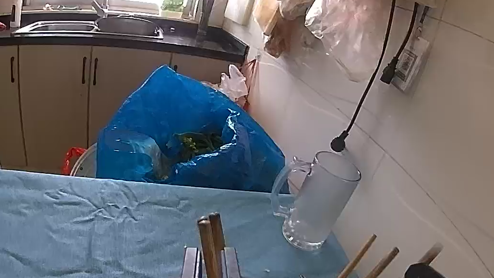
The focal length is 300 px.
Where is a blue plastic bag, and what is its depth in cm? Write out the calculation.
Pixel: (138, 148)
Opposite edges: (111, 120), (266, 134)
Apparent size = √((266 - 111)² + (134 - 120)²) = 156 px
True size ≈ 38.7 cm
Distance from the camera = focal length · true size / apparent size = 300 · 38.7 / 156 = 74.4 cm
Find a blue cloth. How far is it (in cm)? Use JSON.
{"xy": [18, 258], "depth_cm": 31.9}
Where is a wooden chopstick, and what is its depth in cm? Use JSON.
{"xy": [388, 258], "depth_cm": 19.4}
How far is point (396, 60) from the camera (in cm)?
46.8
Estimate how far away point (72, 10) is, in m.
1.436
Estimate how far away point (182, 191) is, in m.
0.516
